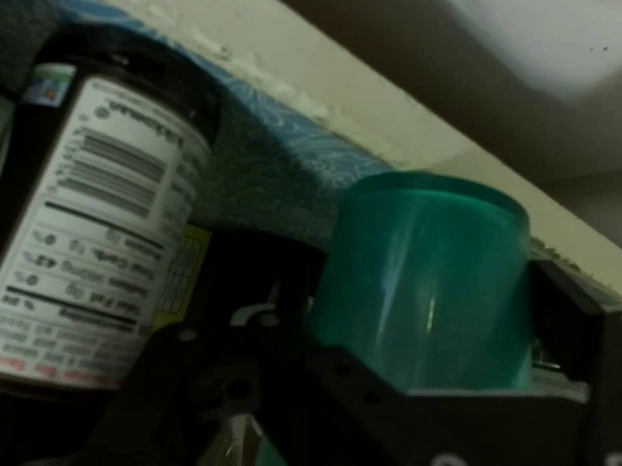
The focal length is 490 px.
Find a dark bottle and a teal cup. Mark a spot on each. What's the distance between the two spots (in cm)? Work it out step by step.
Dark bottle: at (88, 213), depth ≈ 9.8 cm
Teal cup: at (427, 272), depth ≈ 13.9 cm
Offset across the image ≈ 7.8 cm
Depth offset = 13.9 - 9.8 = 4.1 cm
Total distance = √(offset across the image² + depth offset²) = √(7.8² + 4.1²) = 8.8 cm
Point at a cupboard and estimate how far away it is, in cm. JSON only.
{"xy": [354, 80], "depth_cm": 13.3}
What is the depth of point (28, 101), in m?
0.10
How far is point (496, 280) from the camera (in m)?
0.14
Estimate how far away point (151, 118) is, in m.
0.11
